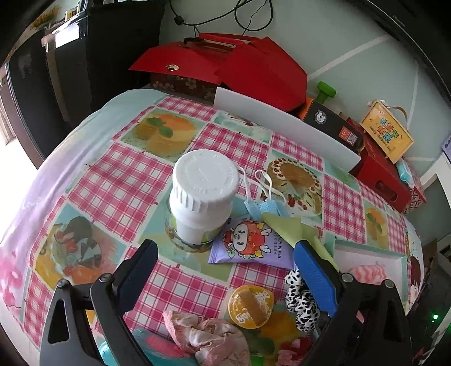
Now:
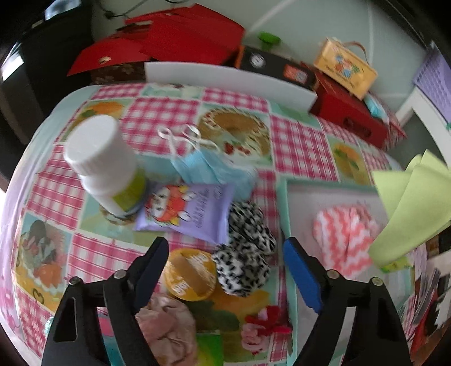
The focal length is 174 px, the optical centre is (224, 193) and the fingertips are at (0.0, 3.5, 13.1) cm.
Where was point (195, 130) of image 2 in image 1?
[267, 177]
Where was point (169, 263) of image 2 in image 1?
[237, 296]
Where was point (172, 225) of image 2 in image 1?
[257, 257]
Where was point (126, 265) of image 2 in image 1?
[189, 291]
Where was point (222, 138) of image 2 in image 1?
[286, 190]
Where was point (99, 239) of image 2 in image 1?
[161, 260]
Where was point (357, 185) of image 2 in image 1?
[380, 249]
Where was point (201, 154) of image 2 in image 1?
[274, 205]
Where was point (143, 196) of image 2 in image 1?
[220, 231]
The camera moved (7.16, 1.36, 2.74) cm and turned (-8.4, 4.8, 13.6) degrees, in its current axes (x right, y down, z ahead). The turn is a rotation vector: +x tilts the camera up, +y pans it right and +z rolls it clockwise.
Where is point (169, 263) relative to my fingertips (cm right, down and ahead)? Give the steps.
Match in image 1: (237, 296)
Lens distortion: too large to triangulate
Depth by eye ≈ 14.3 cm
Right of the camera ≈ -5.0 cm
Down from the camera ≈ 6.3 cm
From the fingertips = (right, down, depth) - fingertips = (-5.0, 6.3, 14.3) - (0.0, 3.5, 13.1) = (-5.0, 2.8, 1.2) cm
Between the fingers? no
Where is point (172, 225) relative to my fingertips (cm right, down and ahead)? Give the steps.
Match in image 1: (257, 257)
Lens distortion: small
Corrected for the turn = (257, 257) rotated by (8.4, -4.8, -13.6) degrees = (252, 222)
Parallax in x = 252 - 172 = 80 px
Pixels from centre = 252 - 224 = 28 px
Depth = (focal length · move right - pixels from centre · move ahead) / parallax = (174 · 7.16 - 28 · 2.74) / 80 = (1245.84 - 76.72) / 80 = 1169.12 / 80 = 14.6 cm
Right of the camera ≈ -4.6 cm
Down from the camera ≈ 2.8 cm
From the fingertips = (right, down, depth) - fingertips = (-4.6, 2.8, 14.6) - (0.0, 3.5, 13.1) = (-4.6, -0.7, 1.5) cm
Between the fingers? no
